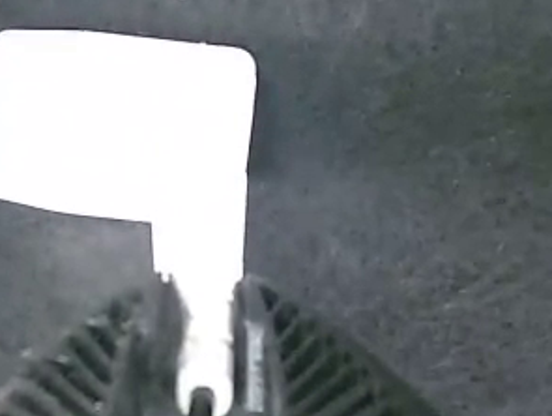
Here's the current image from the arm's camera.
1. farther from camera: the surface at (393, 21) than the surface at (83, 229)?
No
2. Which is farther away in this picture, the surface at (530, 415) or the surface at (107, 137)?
The surface at (530, 415)
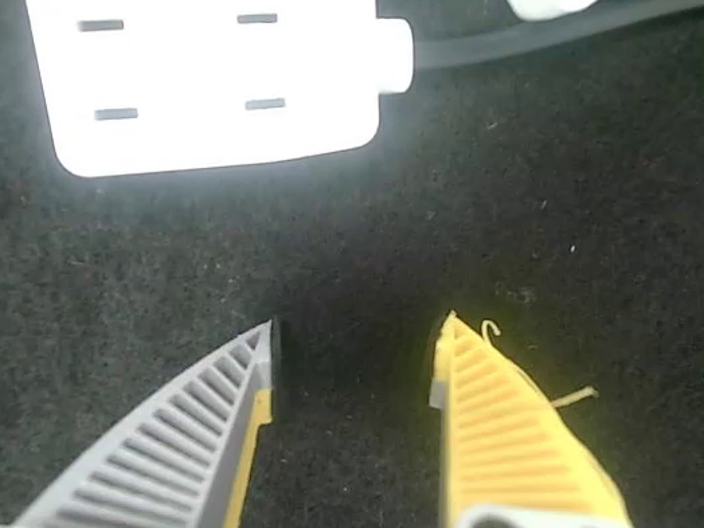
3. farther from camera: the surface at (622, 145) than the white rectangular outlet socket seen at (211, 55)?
Yes
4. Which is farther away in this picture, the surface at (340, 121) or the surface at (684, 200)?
The surface at (684, 200)
